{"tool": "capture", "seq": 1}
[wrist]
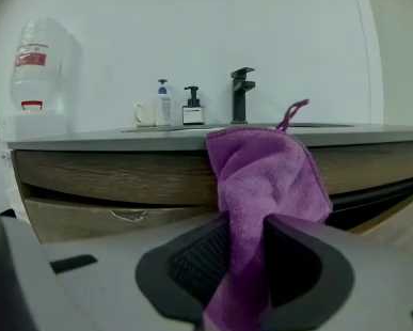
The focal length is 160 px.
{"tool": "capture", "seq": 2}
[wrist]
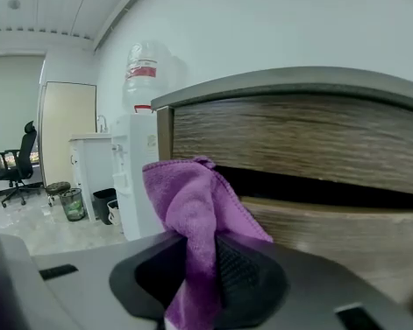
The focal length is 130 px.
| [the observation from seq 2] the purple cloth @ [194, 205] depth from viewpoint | 98 mm |
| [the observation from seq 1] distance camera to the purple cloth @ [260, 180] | 100 mm |
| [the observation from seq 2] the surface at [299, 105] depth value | 67 mm |
